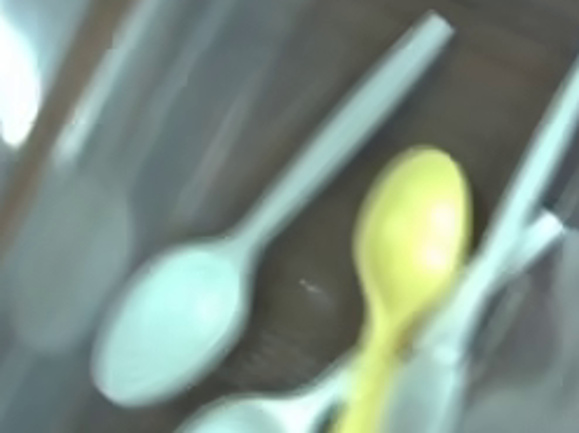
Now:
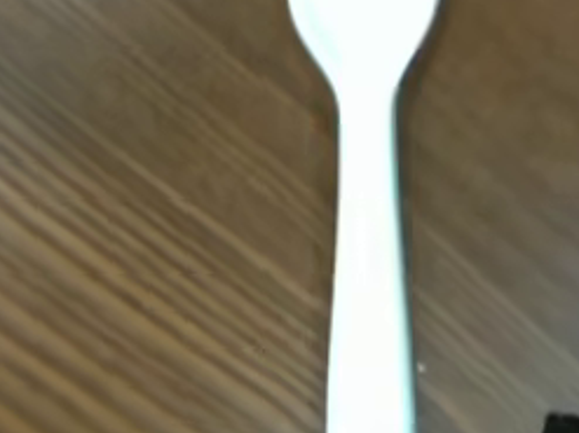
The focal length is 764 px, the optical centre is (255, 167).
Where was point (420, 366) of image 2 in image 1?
out of view
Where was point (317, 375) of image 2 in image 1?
out of view
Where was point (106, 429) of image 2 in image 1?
out of view
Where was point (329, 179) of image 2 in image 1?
out of view
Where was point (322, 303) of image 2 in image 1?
out of view
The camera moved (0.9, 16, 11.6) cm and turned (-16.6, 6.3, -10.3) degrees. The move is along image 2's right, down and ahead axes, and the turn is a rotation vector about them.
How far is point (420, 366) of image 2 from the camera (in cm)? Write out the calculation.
Match in image 1: out of view, so can't triangulate
Depth ~ 19.2 cm
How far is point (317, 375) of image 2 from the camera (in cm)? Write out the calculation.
Match in image 1: out of view, so can't triangulate
Depth ~ 19.3 cm
